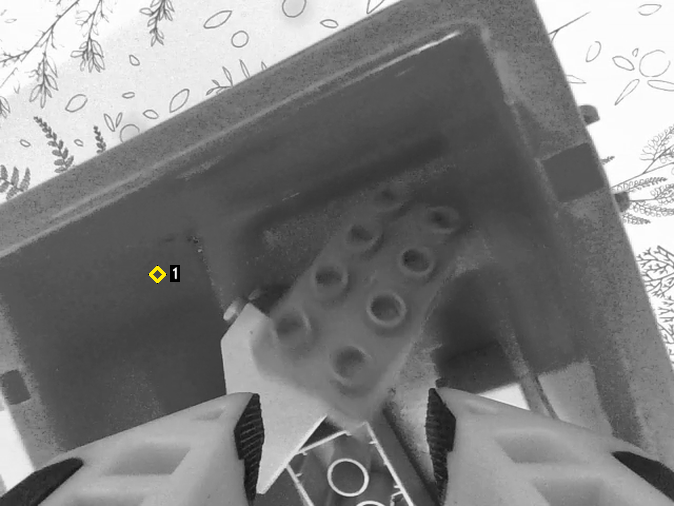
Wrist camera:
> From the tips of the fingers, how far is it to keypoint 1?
7.4 cm
